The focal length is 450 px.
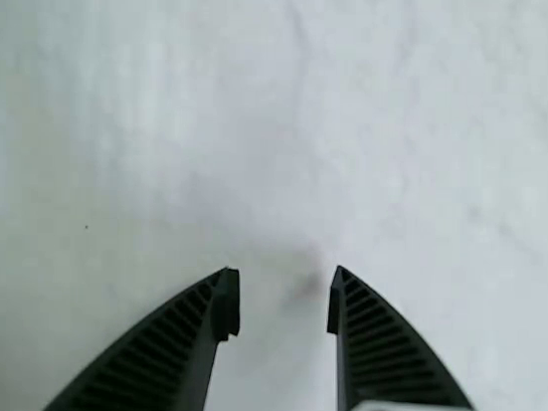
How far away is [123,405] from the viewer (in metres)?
0.081

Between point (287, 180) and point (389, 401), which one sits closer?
point (389, 401)

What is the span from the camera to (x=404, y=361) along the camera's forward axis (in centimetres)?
9.2

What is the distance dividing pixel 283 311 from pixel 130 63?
9.4 centimetres

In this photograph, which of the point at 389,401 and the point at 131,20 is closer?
the point at 389,401

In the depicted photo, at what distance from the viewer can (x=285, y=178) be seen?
0.146 m

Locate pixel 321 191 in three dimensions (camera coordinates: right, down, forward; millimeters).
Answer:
(15, -5, 148)

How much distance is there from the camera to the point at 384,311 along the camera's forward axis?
10.7 cm

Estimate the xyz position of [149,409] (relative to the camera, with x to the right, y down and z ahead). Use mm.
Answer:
(-23, 37, 81)

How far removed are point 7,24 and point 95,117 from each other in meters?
0.039

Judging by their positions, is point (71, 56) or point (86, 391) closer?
point (86, 391)

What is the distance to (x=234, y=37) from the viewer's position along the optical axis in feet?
0.455

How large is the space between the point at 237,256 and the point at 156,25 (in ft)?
0.250

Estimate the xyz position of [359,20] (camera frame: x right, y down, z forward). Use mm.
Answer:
(26, -57, 142)

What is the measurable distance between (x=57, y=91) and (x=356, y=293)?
10.9 centimetres

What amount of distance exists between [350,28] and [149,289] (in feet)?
0.345

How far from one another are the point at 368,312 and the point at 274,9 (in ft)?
0.305

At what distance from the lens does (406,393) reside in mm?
84

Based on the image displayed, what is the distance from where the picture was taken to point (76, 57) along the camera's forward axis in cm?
13.8

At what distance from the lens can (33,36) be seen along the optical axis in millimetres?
137

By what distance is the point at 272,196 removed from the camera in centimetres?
14.7
